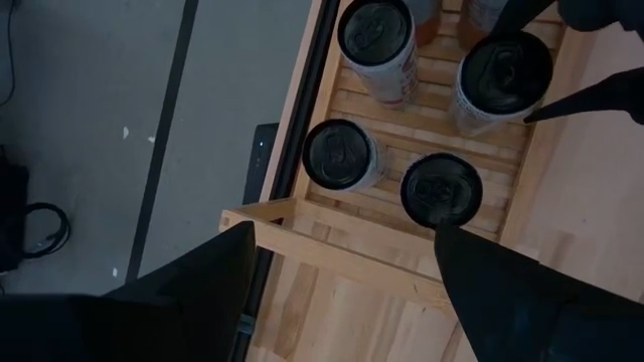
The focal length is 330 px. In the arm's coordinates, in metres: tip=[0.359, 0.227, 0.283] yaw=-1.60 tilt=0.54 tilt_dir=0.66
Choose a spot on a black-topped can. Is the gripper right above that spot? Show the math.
Black-topped can: at (441, 185)
Going straight down, the gripper lands at: (421, 213)
Error right in the image ~ 0.025 m
Error up in the image ~ 0.025 m
Image right, in the arm's axes = (cos(yaw), sin(yaw)) = (cos(-1.60), sin(-1.60)) = (-0.029, -1.000)
Image up, in the arm's axes = (-sin(yaw), cos(yaw)) = (1.000, -0.029)
Move = error right * image right + error up * image up = 0.025 * (-0.029, -1.000) + 0.025 * (1.000, -0.029) = (0.024, -0.026) m
Target = tip + move = (0.359, 0.227) + (0.024, -0.026) = (0.383, 0.201) m
Length of the move = sqrt(0.024**2 + (-0.026)**2) = 0.035 m
Lined up (within 0.02 m)? 0.035 >= 0.02, so no
